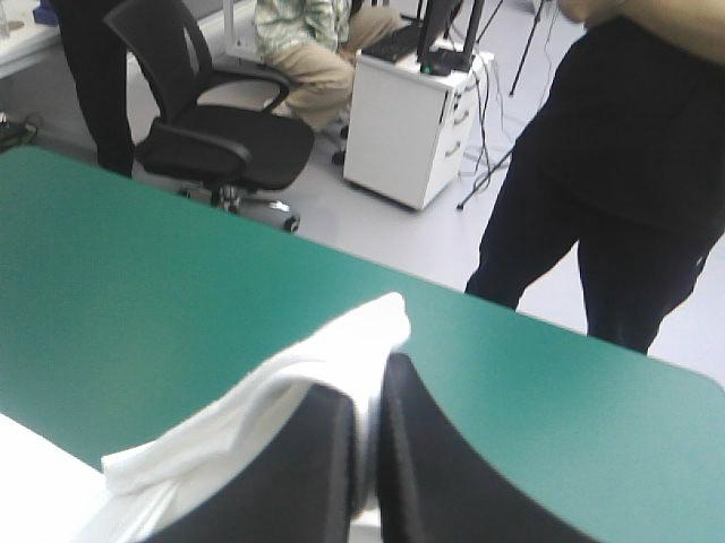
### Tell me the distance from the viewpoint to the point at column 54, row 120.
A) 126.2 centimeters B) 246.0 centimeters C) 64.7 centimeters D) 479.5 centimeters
B

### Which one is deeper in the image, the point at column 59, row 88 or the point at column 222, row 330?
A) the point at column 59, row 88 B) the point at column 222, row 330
A

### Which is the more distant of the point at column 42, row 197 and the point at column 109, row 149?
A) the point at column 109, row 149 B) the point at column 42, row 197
A

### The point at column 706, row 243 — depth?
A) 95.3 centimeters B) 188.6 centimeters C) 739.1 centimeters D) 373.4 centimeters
A

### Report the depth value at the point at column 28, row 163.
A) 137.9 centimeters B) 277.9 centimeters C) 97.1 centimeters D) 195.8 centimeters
C

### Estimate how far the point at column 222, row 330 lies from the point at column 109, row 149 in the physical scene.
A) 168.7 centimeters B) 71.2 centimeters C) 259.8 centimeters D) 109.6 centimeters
A

